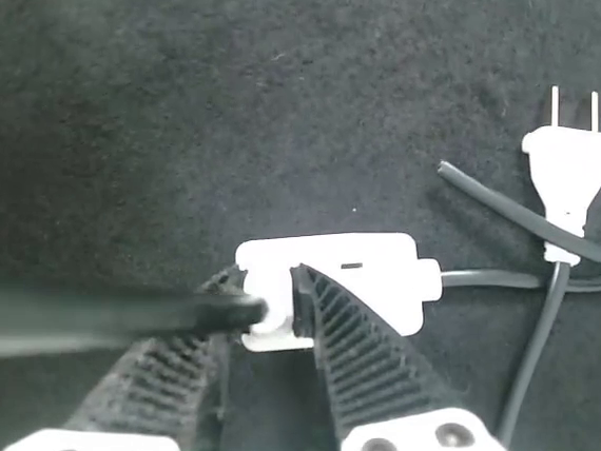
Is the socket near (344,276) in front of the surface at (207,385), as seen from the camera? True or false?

false

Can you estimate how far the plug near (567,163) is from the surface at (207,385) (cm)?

11.1 cm

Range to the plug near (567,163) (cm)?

13.2 cm

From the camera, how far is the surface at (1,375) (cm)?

13.5 cm

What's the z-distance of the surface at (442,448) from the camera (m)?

0.075 m

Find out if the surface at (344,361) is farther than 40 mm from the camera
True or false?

true

